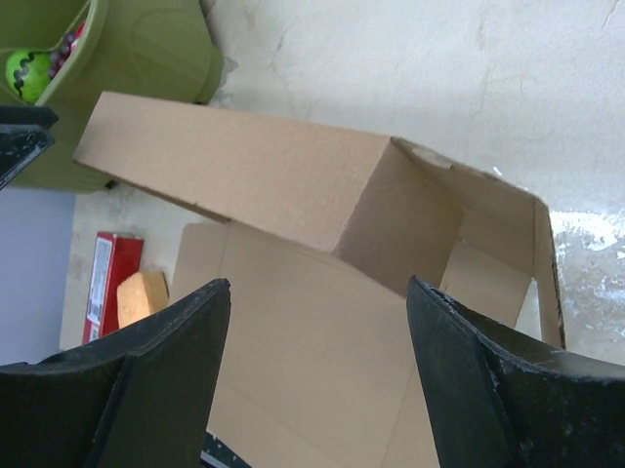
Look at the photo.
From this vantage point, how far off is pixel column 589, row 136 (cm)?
around 27.4 centimeters
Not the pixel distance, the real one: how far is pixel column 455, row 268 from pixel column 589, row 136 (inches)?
around 5.3 inches
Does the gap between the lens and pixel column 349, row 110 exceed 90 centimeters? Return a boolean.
false
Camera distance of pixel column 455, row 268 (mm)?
around 317 millimeters
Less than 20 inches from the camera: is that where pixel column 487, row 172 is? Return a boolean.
true
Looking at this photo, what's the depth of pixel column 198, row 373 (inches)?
around 4.4 inches
